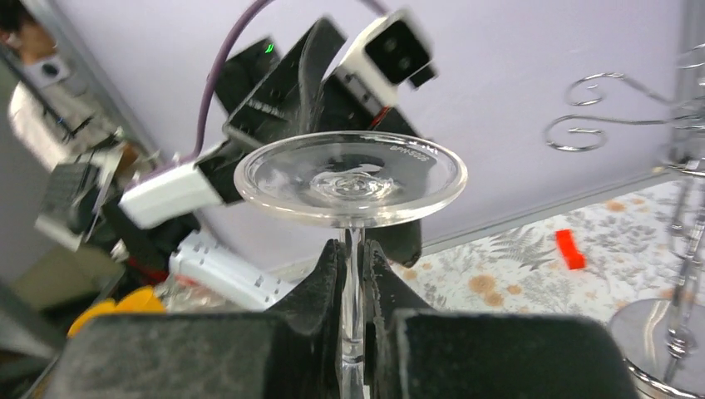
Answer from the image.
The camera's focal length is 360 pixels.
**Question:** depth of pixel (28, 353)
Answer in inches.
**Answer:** 84.8 in.

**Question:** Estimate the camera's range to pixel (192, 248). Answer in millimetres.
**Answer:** 519 mm.

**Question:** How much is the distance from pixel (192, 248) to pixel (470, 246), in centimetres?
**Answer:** 51.3 cm.

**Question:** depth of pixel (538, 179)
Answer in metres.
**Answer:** 0.778 m.

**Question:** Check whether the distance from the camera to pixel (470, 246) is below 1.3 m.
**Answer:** Yes.

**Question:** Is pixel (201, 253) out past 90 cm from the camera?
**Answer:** No.

